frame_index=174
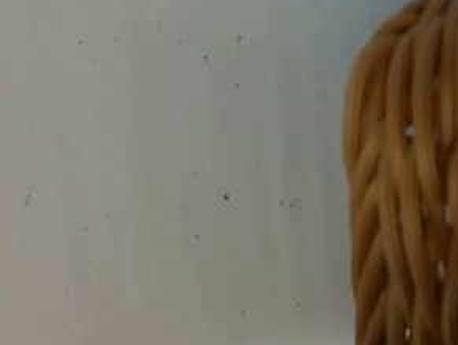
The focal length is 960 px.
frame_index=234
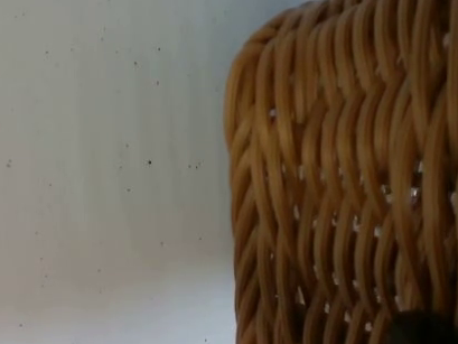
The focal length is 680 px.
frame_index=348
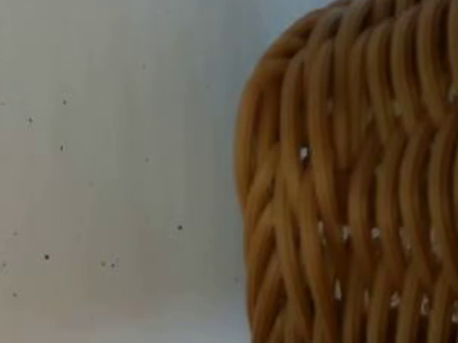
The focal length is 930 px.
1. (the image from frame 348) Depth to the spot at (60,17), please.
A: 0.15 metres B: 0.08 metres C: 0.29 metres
C: 0.29 metres
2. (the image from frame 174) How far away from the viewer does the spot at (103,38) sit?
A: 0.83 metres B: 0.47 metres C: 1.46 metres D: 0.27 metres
D: 0.27 metres
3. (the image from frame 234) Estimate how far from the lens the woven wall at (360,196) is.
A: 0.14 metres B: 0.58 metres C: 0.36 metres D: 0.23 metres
A: 0.14 metres
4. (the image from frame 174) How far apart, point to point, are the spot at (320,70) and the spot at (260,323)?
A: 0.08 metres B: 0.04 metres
A: 0.08 metres
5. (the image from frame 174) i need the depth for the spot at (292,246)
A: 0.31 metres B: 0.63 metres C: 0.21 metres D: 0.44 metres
A: 0.31 metres
